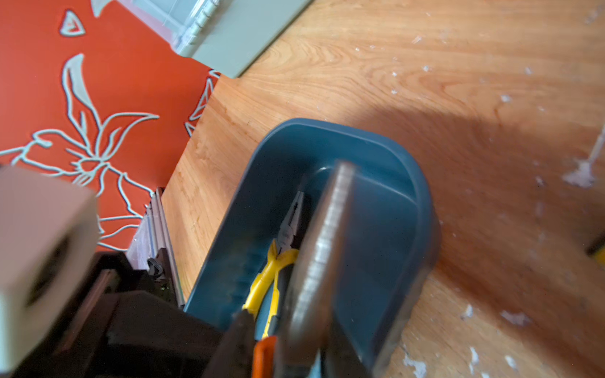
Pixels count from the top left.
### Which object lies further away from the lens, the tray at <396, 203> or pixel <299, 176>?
Pixel <299, 176> is the more distant one.

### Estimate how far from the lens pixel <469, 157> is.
Close to 17.0 cm.

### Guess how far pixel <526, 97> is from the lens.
15.8 cm.

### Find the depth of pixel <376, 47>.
24.9 cm or so.

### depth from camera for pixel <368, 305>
I'd say 18.4 cm.

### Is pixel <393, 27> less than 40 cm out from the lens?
Yes.

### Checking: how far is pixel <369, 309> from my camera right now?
18.3 cm.

